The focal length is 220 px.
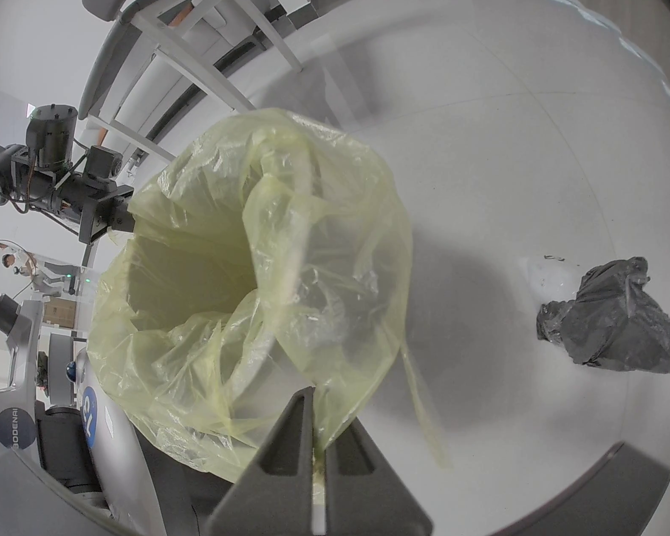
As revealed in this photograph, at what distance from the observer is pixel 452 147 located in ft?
1.010

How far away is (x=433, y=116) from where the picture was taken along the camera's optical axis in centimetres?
33.6

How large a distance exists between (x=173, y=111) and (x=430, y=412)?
229.8 centimetres

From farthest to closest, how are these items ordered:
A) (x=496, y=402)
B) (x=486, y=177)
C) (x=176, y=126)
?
1. (x=176, y=126)
2. (x=486, y=177)
3. (x=496, y=402)

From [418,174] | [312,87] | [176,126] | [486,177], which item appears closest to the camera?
[486,177]

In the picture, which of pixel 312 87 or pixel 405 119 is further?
pixel 312 87

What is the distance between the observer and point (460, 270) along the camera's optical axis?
264mm

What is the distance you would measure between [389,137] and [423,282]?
0.266 m

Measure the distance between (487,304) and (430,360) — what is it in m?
0.099

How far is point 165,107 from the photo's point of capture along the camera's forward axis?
3.235 ft

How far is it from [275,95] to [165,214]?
688 millimetres

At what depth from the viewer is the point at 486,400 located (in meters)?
0.209

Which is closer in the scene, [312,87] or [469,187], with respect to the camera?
[469,187]

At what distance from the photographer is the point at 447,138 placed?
315 millimetres

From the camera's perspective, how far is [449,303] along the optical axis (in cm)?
26.0

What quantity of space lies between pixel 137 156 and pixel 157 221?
8.220 ft

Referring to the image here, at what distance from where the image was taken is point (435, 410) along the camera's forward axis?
0.231m

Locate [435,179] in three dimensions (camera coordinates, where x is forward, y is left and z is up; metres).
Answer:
(0.308, -0.153, 0.133)

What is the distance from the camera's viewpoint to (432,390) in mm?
240

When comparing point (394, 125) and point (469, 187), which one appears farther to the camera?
point (394, 125)

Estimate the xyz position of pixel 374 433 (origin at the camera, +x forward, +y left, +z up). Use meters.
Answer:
(0.252, -0.058, -0.223)

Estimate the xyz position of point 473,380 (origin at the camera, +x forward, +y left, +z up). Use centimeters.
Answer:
(22.3, -17.0, -13.2)

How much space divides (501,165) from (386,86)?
31.1cm
